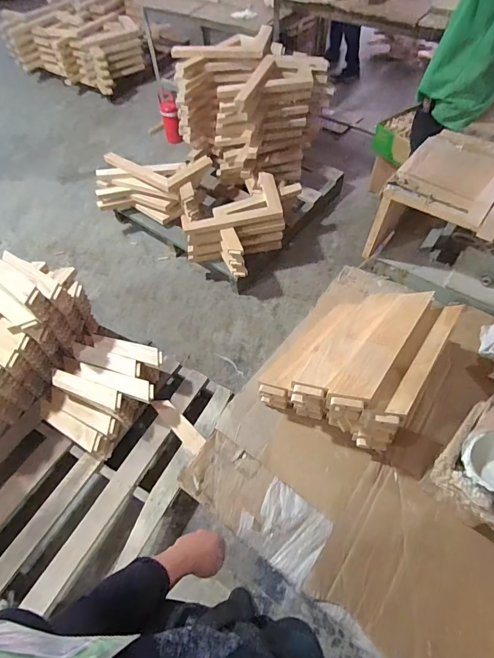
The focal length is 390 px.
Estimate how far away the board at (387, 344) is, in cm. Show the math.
Opposite edges: (408, 293), (342, 409)
Real size ≈ 24.5 cm
Size in the image = sqrt((408 - 342)^2 + (409 - 293)^2) = 133 px
Depth = focal length * real size / size in the image = 390 * 24.5 / 133 = 71.8 cm
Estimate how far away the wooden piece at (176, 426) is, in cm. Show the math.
Opposite edges: (154, 400), (200, 450)
Real size ≈ 25.5 cm
Size in the image = sqrt((200 - 154)^2 + (450 - 400)^2) = 68 px
Depth = focal length * real size / size in the image = 390 * 25.5 / 68 = 146.2 cm
